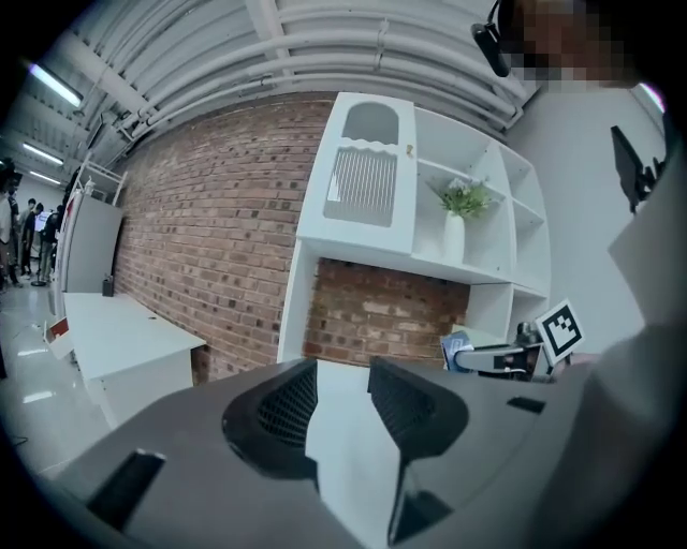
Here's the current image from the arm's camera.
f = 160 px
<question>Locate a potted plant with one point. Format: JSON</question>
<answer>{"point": [461, 199]}</answer>
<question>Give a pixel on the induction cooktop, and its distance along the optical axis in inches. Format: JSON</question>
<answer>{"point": null, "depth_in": null}</answer>
